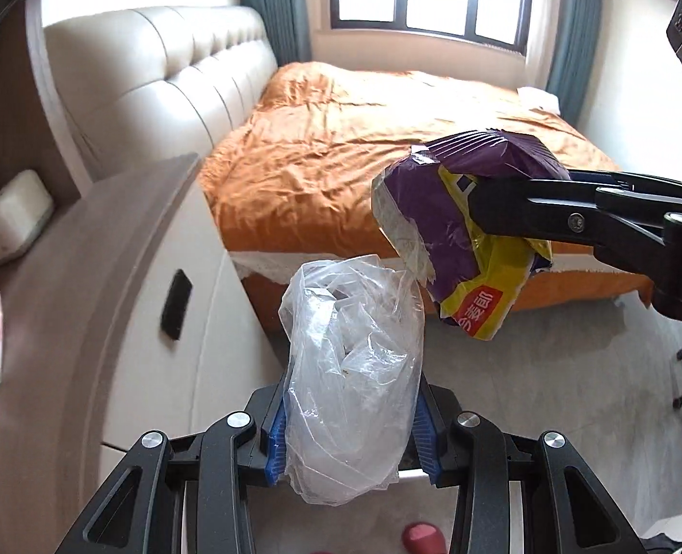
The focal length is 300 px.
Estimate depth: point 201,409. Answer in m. 0.303 meters from the camera.
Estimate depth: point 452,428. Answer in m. 0.069 meters from the camera.
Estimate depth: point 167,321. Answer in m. 0.260 meters from the camera.
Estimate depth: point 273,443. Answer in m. 0.070 meters from the camera.
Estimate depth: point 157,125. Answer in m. 0.502 meters from the camera.
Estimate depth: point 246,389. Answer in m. 0.485 meters from the camera.
